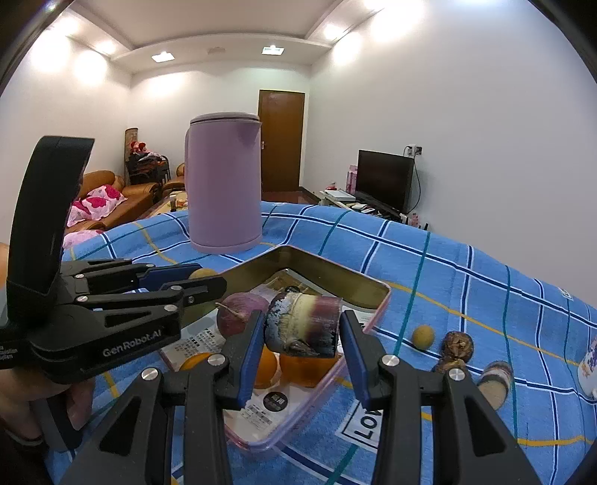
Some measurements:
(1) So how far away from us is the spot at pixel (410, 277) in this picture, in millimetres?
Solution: about 292 mm
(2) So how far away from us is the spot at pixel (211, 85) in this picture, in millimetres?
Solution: about 3058 mm
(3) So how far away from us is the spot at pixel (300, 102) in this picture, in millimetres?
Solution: about 3639 mm
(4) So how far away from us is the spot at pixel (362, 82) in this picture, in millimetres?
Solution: about 2002 mm
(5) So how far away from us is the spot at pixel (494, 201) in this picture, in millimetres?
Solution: about 947 mm
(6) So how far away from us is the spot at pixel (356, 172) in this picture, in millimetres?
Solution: about 2254 mm
